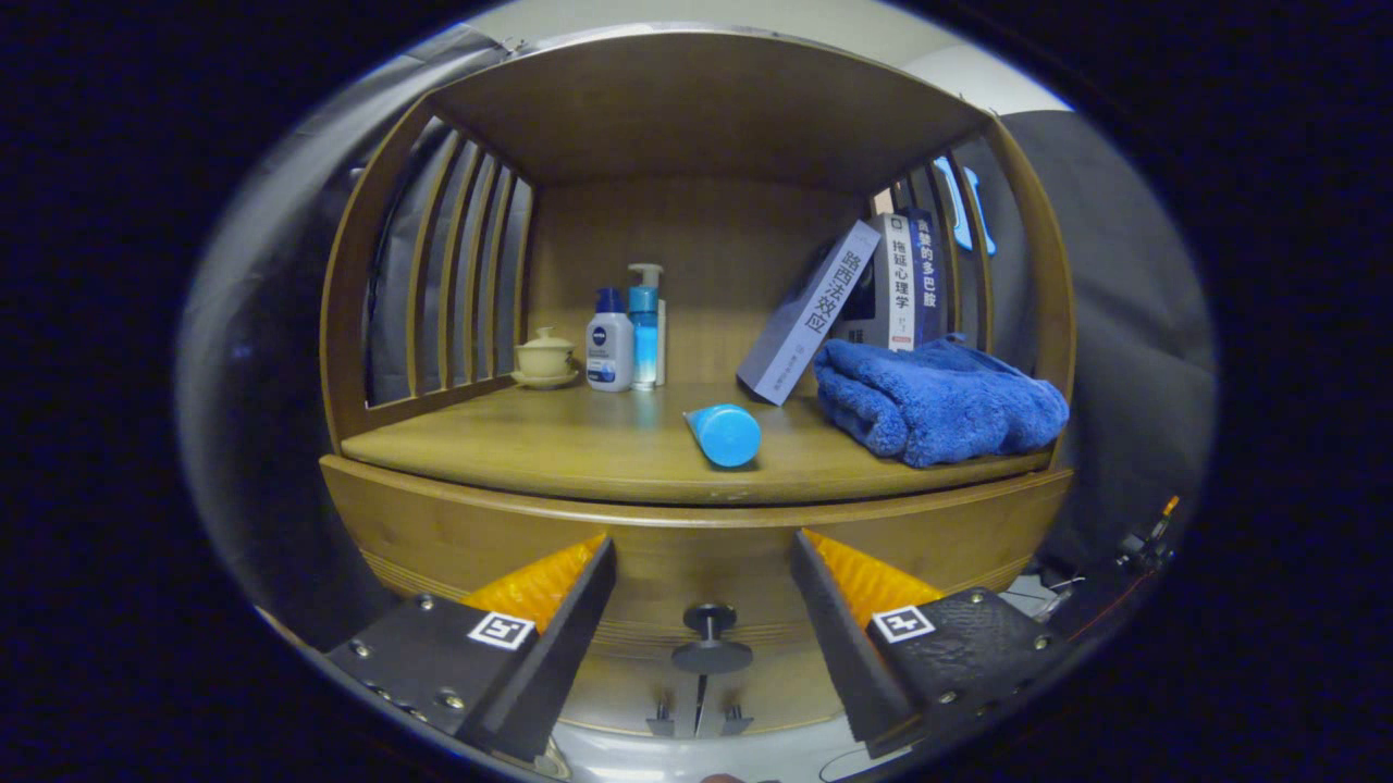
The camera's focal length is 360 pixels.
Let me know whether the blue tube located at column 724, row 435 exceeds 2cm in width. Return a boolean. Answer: true
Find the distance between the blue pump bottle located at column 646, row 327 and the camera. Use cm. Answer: 43.1cm
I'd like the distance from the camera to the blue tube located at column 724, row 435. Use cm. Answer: 17.6cm
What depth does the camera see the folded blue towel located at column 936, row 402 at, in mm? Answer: 171mm
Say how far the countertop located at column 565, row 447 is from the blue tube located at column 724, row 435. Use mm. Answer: 103mm
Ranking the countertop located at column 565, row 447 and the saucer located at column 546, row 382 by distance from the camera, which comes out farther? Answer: the saucer
